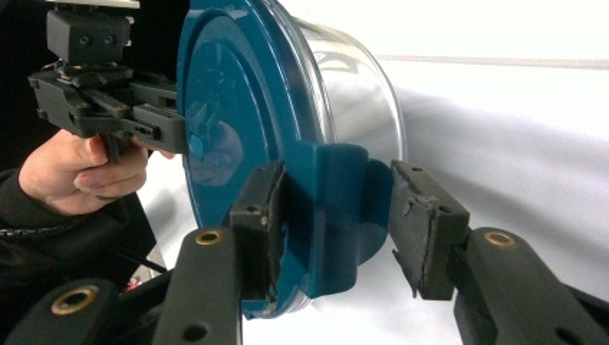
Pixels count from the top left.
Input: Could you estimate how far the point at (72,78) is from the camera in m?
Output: 0.217 meters
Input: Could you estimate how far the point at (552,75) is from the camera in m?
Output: 0.166 meters
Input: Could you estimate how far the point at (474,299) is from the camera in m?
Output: 0.062 meters
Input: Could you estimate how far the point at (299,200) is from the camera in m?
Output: 0.090 meters
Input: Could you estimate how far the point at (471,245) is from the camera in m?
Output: 0.067 meters
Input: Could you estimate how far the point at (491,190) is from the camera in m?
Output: 0.158 meters
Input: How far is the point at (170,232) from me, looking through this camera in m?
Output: 0.354 meters
